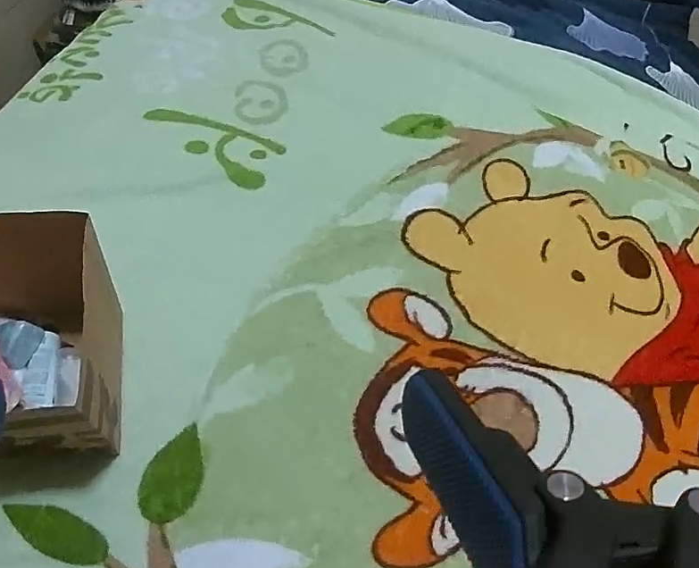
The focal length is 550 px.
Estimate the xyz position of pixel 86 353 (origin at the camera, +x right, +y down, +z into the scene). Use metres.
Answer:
(-0.165, 0.048, 0.320)

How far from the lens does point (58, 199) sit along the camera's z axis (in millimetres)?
546

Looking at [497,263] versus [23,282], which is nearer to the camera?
[23,282]

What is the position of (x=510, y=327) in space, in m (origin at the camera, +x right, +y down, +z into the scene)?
(0.166, 0.046, 0.548)

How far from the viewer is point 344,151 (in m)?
0.662

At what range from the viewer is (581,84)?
0.823 m

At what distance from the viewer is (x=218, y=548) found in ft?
1.281

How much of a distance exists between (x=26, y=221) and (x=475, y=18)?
0.883 m

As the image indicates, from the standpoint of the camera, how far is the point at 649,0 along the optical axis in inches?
44.88

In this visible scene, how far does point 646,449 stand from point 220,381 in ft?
1.395

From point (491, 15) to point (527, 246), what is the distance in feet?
1.882

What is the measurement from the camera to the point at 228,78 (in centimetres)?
71.8

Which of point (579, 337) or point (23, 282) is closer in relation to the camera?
point (23, 282)

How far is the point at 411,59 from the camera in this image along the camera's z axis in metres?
0.808

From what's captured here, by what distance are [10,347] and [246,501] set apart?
9.09 inches

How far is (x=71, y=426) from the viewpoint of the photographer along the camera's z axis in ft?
1.052

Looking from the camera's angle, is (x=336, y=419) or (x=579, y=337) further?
(x=579, y=337)
